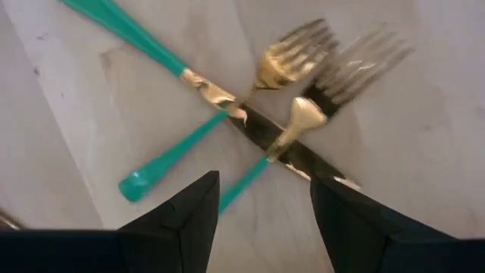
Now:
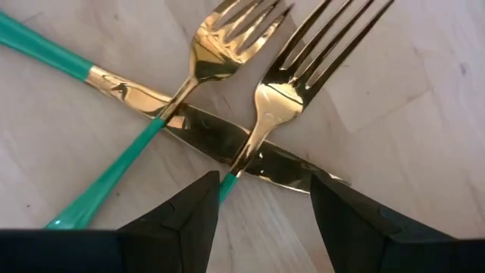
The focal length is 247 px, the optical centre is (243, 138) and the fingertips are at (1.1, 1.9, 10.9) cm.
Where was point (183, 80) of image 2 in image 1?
[247, 87]
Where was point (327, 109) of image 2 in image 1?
[348, 124]
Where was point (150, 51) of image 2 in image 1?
[227, 63]
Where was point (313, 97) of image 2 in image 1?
[336, 113]
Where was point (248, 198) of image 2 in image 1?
[275, 181]
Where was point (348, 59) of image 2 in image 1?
[372, 88]
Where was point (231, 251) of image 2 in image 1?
[256, 220]
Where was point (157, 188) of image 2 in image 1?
[212, 162]
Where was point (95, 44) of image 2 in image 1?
[190, 52]
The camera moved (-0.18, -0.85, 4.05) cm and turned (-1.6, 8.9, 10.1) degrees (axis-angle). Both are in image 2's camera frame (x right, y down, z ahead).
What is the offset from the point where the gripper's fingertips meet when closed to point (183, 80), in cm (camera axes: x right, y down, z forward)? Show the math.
Same point in image 1: (247, 87)
Lens distortion: small, but the shift is too small to rely on once the turn is undone
Depth by eye ≈ 11.2 cm
Right of the camera = (x - centre x) * depth / focal length = (183 - 243) * 11.2 / 247 = -2.7 cm
Down from the camera = (y - centre y) * depth / focal length = (80 - 138) * 11.2 / 247 = -2.6 cm
Offset = (right, down, depth) - fingertips = (-2.7, -2.6, 11.2) - (1.1, 1.9, 10.9) = (-3.8, -4.5, 0.3) cm
Is that point where the fingertips would close? no
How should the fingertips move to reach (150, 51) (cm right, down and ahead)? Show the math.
Same point in image 1: (227, 63)
Lens distortion: small
With the camera's turn undone = (227, 63) rotated by (1.6, -8.9, -10.1) degrees = (173, 61)
Parallax in x = 173 - 150 = 23 px
Pixels from centre = 173 - 243 = -70 px
Depth = (focal length * move right - pixels from centre * move ahead) / parallax = (247 * (-0.18) - (-70) * 4.05) / 23 = (-44.46 - (-283.5)) / 23 = 239.04 / 23 = 10.4 cm
Right of the camera = (x - centre x) * depth / focal length = (150 - 243) * 10.4 / 247 = -3.9 cm
Down from the camera = (y - centre y) * depth / focal length = (51 - 138) * 10.4 / 247 = -3.7 cm
Offset = (right, down, depth) - fingertips = (-3.9, -3.7, 10.4) - (1.1, 1.9, 10.9) = (-5.0, -5.6, -0.5) cm
Is that point where the fingertips would close? no
